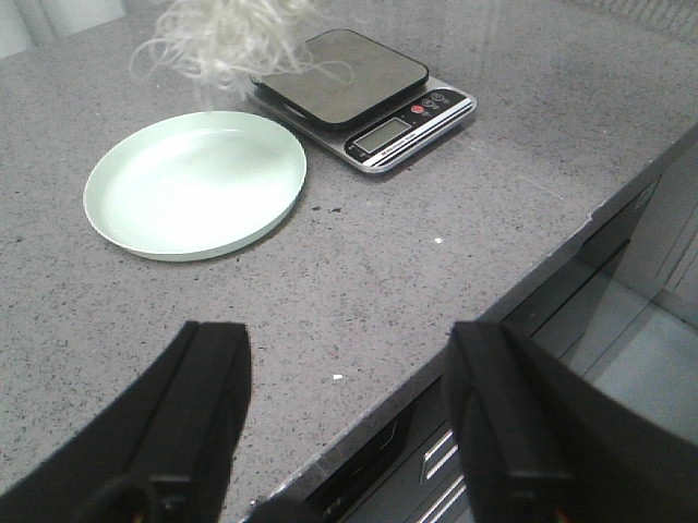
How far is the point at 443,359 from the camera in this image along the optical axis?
0.358 m

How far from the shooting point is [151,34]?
685 millimetres

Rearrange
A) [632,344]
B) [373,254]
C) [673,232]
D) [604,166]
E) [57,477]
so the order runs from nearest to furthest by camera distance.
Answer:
[57,477], [373,254], [604,166], [673,232], [632,344]

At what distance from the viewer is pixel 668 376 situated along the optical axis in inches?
50.44

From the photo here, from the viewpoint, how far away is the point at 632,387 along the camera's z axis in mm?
1268

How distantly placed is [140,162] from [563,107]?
407mm

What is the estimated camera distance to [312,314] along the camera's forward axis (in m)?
0.371

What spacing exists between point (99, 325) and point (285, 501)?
0.350 m

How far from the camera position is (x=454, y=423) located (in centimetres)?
10.5

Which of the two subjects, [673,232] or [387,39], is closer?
[387,39]

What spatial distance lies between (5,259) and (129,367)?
159 millimetres

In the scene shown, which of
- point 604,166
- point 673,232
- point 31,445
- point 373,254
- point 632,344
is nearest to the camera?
point 31,445

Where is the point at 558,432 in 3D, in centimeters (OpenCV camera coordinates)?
(3.1, 2.9, 8.1)

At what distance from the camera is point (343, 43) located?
56.7 centimetres

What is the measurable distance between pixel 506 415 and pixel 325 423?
249 mm

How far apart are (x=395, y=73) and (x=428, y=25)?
18.8 cm

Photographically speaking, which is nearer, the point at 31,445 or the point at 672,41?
the point at 31,445

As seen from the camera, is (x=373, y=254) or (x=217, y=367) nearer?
(x=217, y=367)

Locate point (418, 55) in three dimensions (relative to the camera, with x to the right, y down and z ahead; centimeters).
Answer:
(7.9, -21.0, 61.8)

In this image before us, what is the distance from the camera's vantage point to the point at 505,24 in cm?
65.9

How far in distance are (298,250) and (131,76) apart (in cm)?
34.7

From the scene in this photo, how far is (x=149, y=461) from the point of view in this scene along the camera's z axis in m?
0.074

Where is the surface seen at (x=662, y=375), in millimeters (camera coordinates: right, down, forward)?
(744, 329, 1284)
